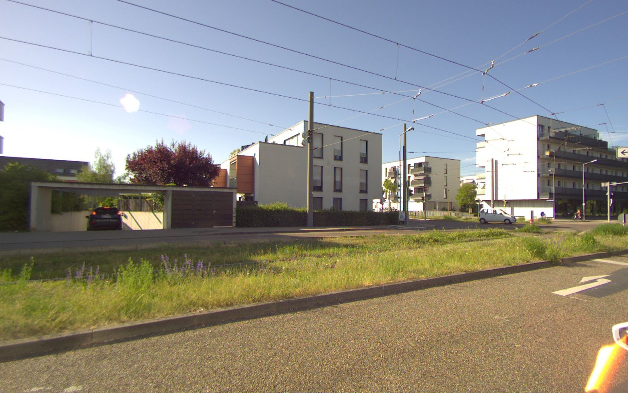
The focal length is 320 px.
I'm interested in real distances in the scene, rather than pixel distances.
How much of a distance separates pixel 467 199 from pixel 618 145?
172 ft

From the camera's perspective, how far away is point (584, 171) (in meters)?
57.3

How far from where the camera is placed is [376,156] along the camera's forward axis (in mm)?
33907

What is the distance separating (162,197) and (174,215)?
3682 mm

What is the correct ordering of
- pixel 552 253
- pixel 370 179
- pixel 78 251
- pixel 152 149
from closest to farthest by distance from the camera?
pixel 552 253 < pixel 78 251 < pixel 152 149 < pixel 370 179

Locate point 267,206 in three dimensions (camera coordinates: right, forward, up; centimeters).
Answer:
(-355, 2318, -50)

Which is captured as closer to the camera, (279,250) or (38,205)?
(279,250)

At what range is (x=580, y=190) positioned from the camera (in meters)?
60.1

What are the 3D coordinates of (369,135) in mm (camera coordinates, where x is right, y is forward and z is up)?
(5508, 33359, 6296)

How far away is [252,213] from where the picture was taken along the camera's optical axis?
22543mm

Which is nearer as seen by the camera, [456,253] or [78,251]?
[456,253]

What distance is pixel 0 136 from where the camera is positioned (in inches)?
1114

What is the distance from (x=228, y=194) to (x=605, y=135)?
78.7ft

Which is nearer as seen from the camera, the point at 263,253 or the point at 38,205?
the point at 263,253

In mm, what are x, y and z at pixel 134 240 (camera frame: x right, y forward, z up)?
(-7146, 12639, -1571)

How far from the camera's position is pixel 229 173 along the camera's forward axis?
97.1ft

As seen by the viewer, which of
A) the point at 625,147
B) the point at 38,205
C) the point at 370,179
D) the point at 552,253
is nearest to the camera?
the point at 552,253

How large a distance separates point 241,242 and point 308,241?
2608mm

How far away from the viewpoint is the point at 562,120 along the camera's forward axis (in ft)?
188

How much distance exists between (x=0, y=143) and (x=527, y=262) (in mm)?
39171

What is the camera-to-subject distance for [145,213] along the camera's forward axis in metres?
26.4

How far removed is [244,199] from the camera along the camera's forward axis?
26185mm

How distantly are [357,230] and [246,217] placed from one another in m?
7.81
